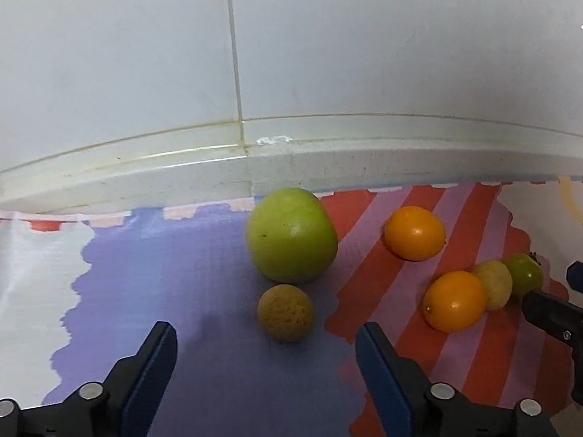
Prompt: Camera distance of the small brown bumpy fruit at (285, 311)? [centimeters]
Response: 14.0 cm

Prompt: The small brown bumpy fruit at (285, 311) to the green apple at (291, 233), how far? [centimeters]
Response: 3.6 cm

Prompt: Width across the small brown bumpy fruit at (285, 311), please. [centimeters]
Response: 2.6 cm

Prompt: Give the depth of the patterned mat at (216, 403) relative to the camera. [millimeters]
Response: 130 mm

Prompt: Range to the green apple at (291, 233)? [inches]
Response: 6.0 in

